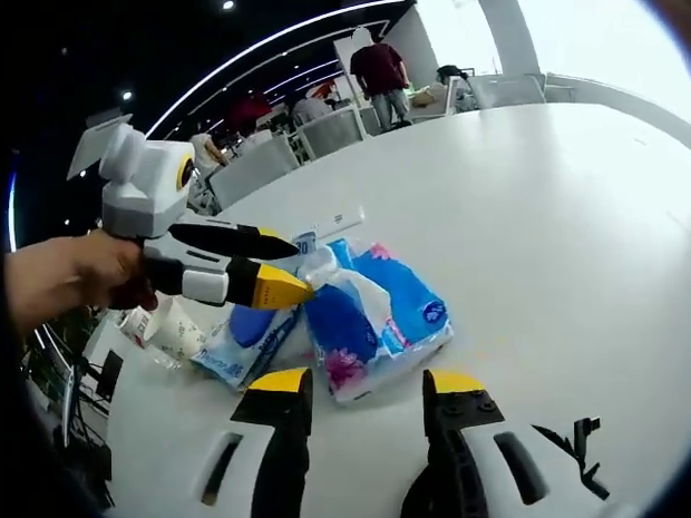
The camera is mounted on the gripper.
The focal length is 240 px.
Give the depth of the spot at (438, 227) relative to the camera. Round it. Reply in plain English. The camera sees the spot at (438, 227) at a depth of 27 centimeters.
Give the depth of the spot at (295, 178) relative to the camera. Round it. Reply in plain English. The camera sees the spot at (295, 178) at a depth of 78 centimeters.
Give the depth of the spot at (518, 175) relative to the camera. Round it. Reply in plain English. The camera sees the spot at (518, 175) at a depth of 29 centimeters.
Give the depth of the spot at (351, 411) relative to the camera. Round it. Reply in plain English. The camera sees the spot at (351, 411) at a depth of 15 centimeters.
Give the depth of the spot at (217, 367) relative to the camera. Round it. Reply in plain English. The camera sees the spot at (217, 367) at a depth of 22 centimeters.
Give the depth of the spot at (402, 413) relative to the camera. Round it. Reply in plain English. The camera sees the spot at (402, 413) at a depth of 13 centimeters.
